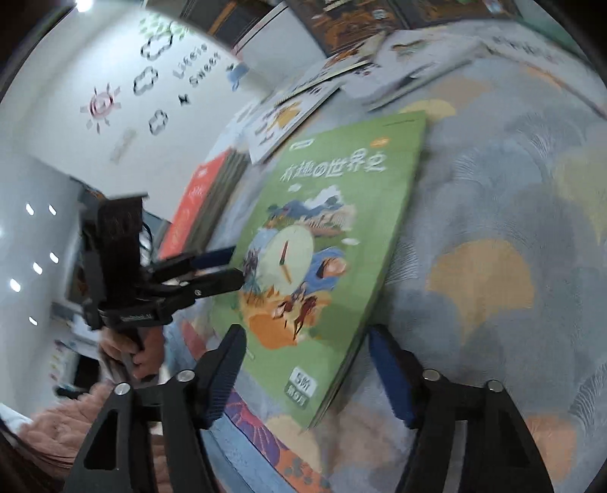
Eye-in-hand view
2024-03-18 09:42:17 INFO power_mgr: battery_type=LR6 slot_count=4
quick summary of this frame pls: A wide-angle view shows open black gripper jaws over a patterned cloth with a green illustrated book on it, another black gripper and a person's hand at the left, and more books and a whiteboard with doodles behind.
What distance separates the patterned counter at (493, 228) from the camera (inches)? Round it. 3
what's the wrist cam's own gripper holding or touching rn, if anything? Nothing clearly gripped; jaws open near a book
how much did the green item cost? The photo doesn't show what it cost, so I can't tell.
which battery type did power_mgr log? It logged battery type LR6.
